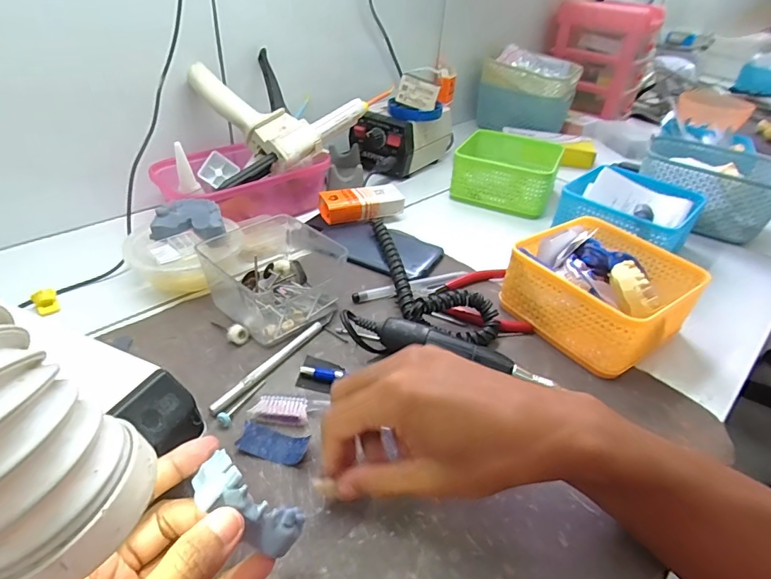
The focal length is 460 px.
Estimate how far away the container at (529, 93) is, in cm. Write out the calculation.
Endpoints: (478, 89), (576, 89)
True size ≈ 18.5 cm
Size in pixels = 576 - 478 = 98 px
Distance = focal length * true size / size in pixels = 460 * 18.5 / 98 = 86.8 cm
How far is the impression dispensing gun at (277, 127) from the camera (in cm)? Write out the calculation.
Endpoints: (191, 65), (390, 93)
True size ≈ 24.5 cm
Size in pixels = sqrt((390 - 191)^2 + (93 - 65)^2) = 201 px
Distance = focal length * true size / size in pixels = 460 * 24.5 / 201 = 56.1 cm
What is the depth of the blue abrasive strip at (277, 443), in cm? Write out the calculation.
Endpoints: (240, 436), (306, 453)
True size ≈ 4.5 cm
Size in pixels = sqrt((306 - 240)^2 + (453 - 436)^2) = 68 px
Distance = focal length * true size / size in pixels = 460 * 4.5 / 68 = 30.4 cm
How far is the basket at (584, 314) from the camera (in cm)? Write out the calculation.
Endpoints: (518, 241), (668, 340)
True size ≈ 16.6 cm
Size in pixels = sqrt((668 - 518)^2 + (340 - 241)^2) = 180 px
Distance = focal length * true size / size in pixels = 460 * 16.6 / 180 = 42.4 cm
